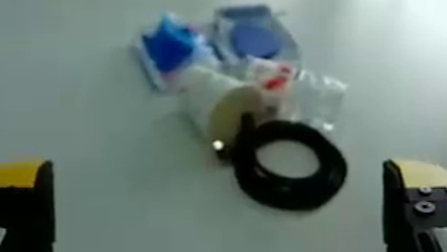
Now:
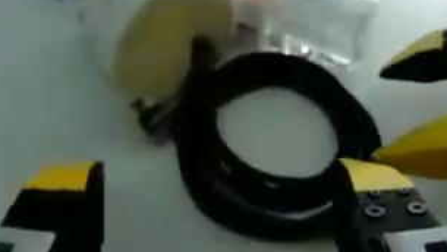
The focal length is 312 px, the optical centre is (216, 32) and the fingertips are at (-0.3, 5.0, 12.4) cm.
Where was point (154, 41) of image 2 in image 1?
[225, 116]
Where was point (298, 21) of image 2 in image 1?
[299, 103]
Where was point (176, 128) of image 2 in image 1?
[234, 158]
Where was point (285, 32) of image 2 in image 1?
[292, 110]
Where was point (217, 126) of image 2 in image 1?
[257, 157]
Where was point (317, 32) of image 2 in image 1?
[310, 109]
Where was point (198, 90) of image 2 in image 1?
[245, 138]
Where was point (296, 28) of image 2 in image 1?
[298, 107]
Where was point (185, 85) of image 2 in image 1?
[238, 136]
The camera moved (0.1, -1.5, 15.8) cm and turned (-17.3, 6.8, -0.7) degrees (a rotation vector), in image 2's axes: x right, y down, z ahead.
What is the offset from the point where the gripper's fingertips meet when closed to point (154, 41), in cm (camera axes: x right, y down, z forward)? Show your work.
Same point in image 1: (225, 116)
Lens distortion: small
Without the rotation = (225, 116) rotated by (17.3, -6.8, 0.7) degrees = (188, 20)
Disparity in x = 188 − 154 = 34 px
Pixels from centre = 188 − 216 = -28 px
Depth = (focal length × move right − pixels from centre × move ahead) ÷ disparity = (312 × 0.1 − (-28) × 15.8) ÷ 34 = (31.2 − (-442.4)) ÷ 34 = 473.6 ÷ 34 = 13.9 cm
Right of the camera = (x − centre x) × depth ÷ focal length = (154 − 216) × 13.9 ÷ 312 = -2.8 cm
Down from the camera = (y − centre y) × depth ÷ focal length = (41 − 32) × 13.9 ÷ 312 = 0.4 cm
Offset = (right, down, depth) − fingertips = (-2.8, 0.4, 13.9) − (-0.3, 5.0, 12.4) = (-2.5, -4.6, 1.5) cm
Between the fingers? no
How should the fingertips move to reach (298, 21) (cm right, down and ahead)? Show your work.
Same point in image 1: (299, 103)
Lens distortion: too large to triangulate
Depth ≈ 17.2 cm
Right of the camera = (x − centre x) × depth ÷ focal length = (298 − 216) × 17.2 ÷ 312 = 4.5 cm
Down from the camera = (y − centre y) × depth ÷ focal length = (21 − 32) × 17.2 ÷ 312 = -0.6 cm
Offset = (right, down, depth) − fingertips = (4.5, -0.6, 17.2) − (-0.3, 5.0, 12.4) = (4.8, -5.6, 4.8) cm
Between the fingers? no
